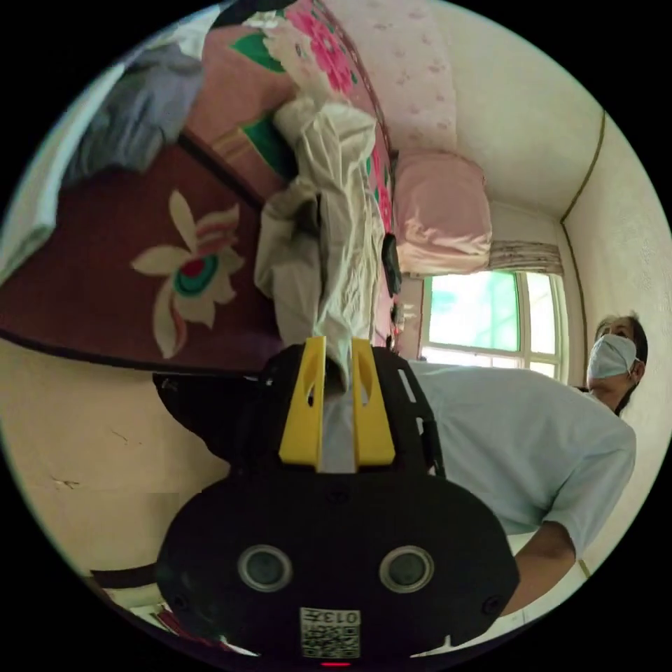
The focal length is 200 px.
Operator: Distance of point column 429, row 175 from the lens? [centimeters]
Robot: It's about 116.0 centimeters away.
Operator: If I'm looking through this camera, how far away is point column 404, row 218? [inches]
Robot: Approximately 49.5 inches.
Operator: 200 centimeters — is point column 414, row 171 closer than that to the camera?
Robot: yes
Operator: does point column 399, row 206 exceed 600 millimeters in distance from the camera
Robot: yes
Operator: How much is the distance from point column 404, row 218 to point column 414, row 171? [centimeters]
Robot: About 48.8 centimeters, straight-line.
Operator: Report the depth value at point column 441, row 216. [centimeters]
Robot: Somewhere near 121.1 centimeters.
